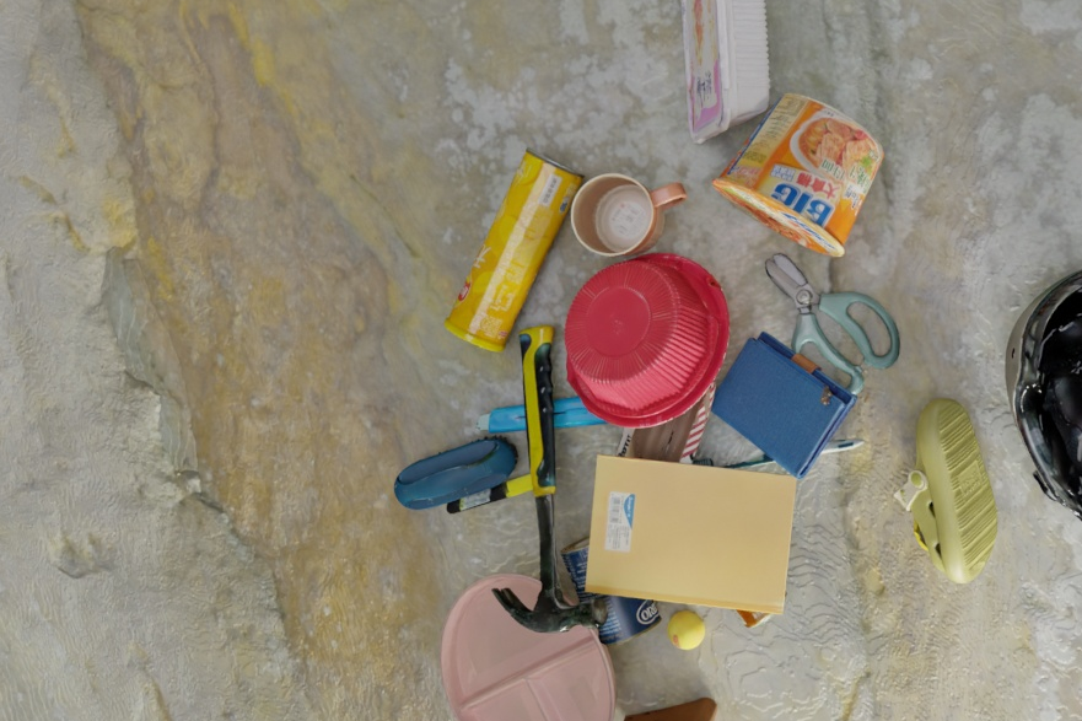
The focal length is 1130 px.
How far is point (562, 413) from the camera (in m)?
1.232
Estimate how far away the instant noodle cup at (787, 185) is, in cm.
112.3
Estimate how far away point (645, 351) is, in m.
1.123
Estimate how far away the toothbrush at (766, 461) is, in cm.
120.0
